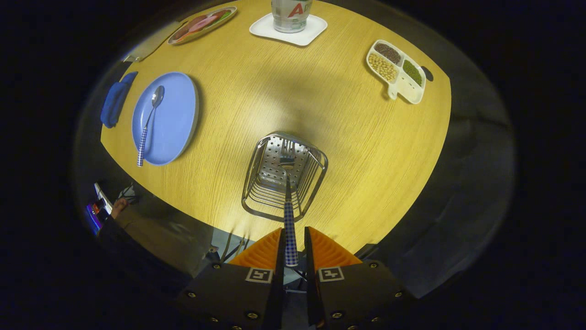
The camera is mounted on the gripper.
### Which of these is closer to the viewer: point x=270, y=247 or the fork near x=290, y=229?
Point x=270, y=247.

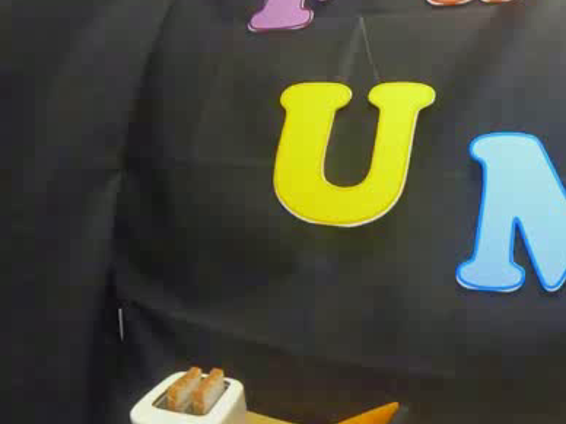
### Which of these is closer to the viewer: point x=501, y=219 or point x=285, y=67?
Point x=501, y=219.

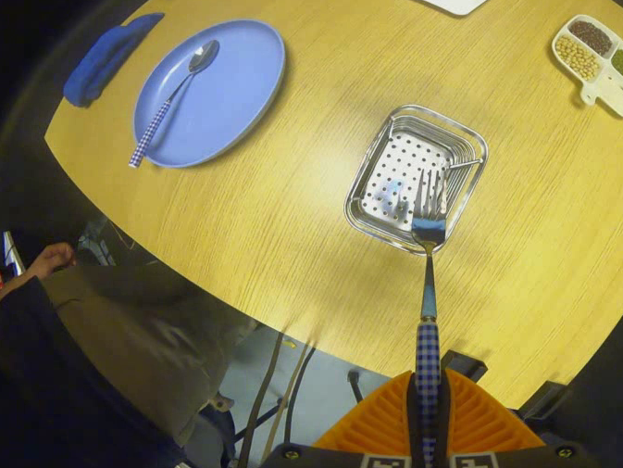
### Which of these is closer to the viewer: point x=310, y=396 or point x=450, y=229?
Point x=450, y=229.

